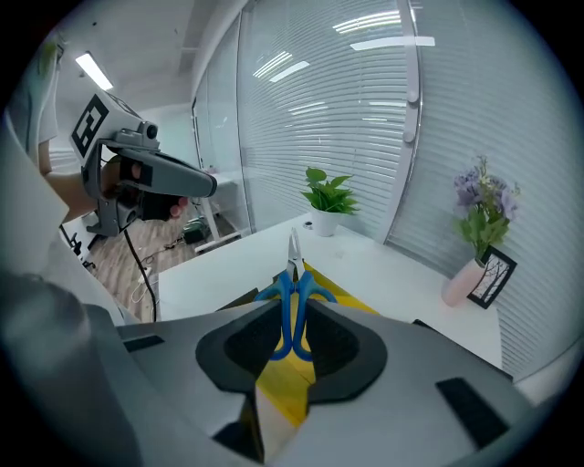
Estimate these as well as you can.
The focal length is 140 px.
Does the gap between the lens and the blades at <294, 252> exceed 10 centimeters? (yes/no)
yes
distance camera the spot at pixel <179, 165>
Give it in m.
0.104 meters from the camera.
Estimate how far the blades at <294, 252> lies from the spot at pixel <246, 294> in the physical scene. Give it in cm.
It's about 12.7 centimeters.
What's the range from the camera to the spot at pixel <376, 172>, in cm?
Roughly 38.1 centimeters from the viewpoint.
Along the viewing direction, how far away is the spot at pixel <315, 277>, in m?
0.275 meters.
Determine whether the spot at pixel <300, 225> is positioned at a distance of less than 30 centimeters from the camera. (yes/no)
no
